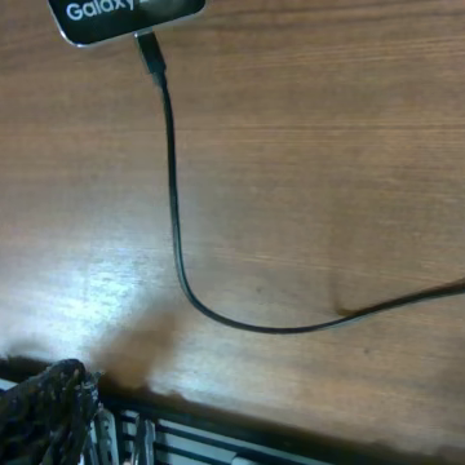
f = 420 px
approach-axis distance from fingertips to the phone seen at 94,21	150 mm
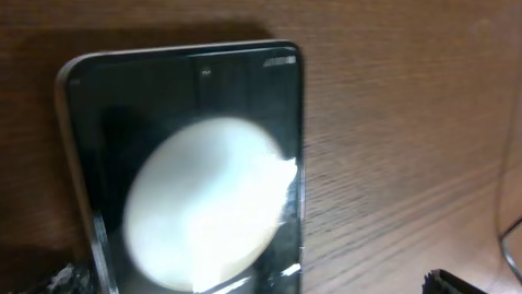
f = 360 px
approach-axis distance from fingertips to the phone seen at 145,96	14 mm
